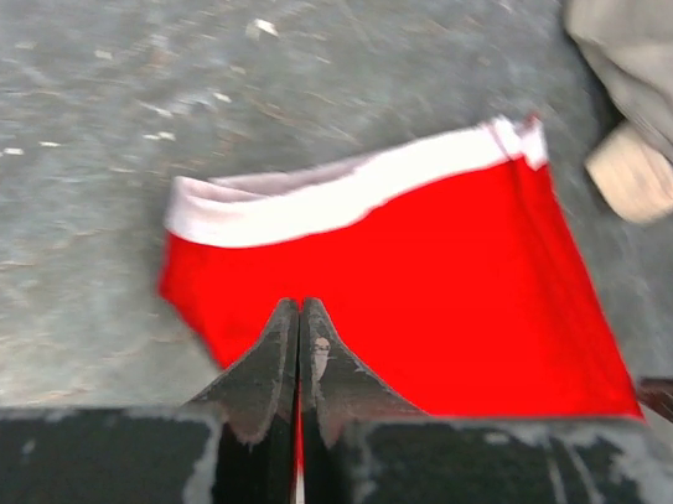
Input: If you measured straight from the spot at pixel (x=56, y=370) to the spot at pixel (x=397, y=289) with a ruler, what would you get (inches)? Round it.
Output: 6 inches
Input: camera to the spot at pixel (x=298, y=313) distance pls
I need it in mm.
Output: 131 millimeters
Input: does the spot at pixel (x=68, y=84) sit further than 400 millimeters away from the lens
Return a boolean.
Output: False
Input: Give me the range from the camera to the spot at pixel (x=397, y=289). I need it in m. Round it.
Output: 0.26 meters
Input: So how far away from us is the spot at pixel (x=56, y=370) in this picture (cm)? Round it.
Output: 21 centimeters
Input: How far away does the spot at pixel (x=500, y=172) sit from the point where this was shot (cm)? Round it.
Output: 28 centimeters
